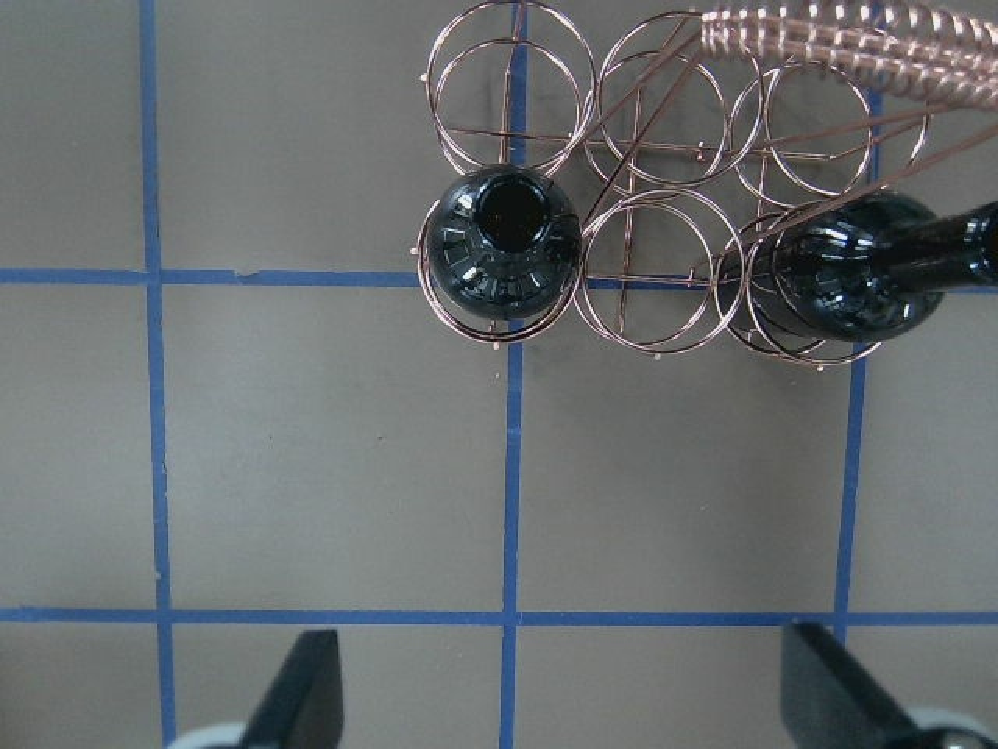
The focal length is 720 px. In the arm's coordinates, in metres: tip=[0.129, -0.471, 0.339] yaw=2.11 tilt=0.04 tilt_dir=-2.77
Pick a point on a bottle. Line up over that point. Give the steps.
Bottle: at (861, 273)
Going straight down, the gripper lands at: (518, 432)
Error right in the image ≈ 0.146 m
Error up in the image ≈ 0.091 m
Image right, in the arm's axes = (cos(yaw), sin(yaw)) = (cos(2.11), sin(2.11)) = (-0.513, 0.858)
Image up, in the arm's axes = (-sin(yaw), cos(yaw)) = (-0.858, -0.513)
Move = error right × image right + error up × image up = 0.146 × (-0.513, 0.858) + 0.091 × (-0.858, -0.513) = (-0.153, 0.079) m
New position = tip + move = (0.129, -0.471) + (-0.153, 0.079) = (-0.024, -0.392) m
Length of the move = √((-0.153)² + 0.079²) = 0.172 m
Lined up before moving (within 0.02 m)? 0.172 ≥ 0.02, so no
